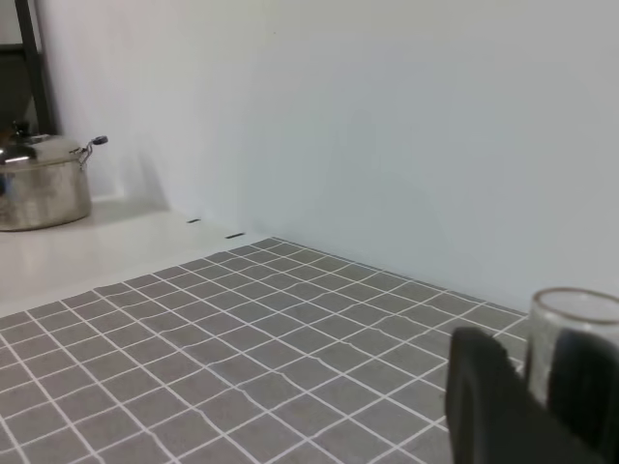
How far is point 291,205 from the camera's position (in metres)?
0.849

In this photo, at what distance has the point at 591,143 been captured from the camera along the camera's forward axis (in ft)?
1.626

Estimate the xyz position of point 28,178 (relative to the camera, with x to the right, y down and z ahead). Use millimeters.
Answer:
(-489, -126, 1071)

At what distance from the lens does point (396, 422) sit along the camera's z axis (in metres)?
0.424

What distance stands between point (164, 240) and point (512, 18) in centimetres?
62.1

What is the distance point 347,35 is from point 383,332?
34.4 cm

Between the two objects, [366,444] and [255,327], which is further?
[255,327]

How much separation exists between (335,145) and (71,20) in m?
0.894

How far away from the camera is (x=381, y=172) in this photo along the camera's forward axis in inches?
27.30

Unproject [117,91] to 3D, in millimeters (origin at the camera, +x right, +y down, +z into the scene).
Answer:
(-376, -325, 1226)

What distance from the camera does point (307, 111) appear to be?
77.0 centimetres

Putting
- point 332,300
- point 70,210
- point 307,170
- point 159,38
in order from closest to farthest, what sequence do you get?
point 332,300, point 307,170, point 159,38, point 70,210

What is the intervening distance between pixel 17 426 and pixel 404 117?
1.549 feet

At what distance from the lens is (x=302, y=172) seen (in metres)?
0.810

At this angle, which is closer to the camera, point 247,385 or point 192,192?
point 247,385

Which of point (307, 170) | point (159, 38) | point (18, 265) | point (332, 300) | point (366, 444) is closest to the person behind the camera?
point (366, 444)

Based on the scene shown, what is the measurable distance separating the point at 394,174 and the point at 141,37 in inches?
25.08

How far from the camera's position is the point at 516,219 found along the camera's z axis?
1.871 ft

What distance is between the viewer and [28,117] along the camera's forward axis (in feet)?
5.308

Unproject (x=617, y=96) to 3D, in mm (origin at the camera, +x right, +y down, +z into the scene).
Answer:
(252, -121, 469)

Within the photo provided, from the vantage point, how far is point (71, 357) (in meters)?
0.559

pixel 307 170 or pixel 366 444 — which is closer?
pixel 366 444

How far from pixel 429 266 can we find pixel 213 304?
25.0cm
